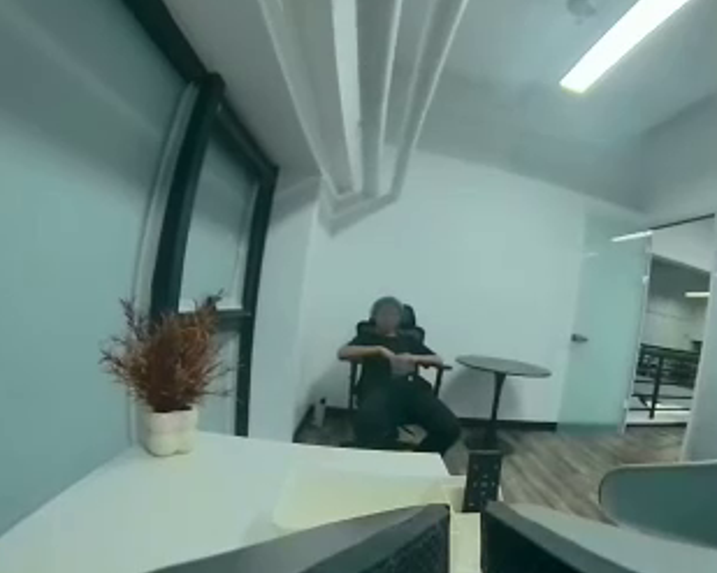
Q1. Compute the depth of the remote at column 481, row 481 in camera coordinates. In feet, please. Round it.
A1. 1

Q2. Report the depth value at the spot at column 555, row 395. In feet, please. Round it.
A2. 10

Q3. Is the spot at column 237, row 100 or the spot at column 483, row 339 the nearer one?
A3. spot at column 237, row 100

Q4. Estimate the distance from the camera to the spot at column 694, row 86. In feet, please. Round it.
A4. 6

Q5. At what distance from the camera does the spot at column 453, row 258 appear, in feet? Round it.
A5. 10

